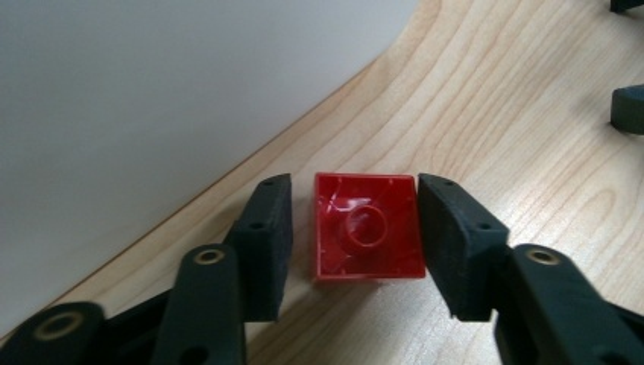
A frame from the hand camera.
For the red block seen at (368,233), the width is 29 millimeters.
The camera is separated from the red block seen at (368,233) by 88 millimeters.
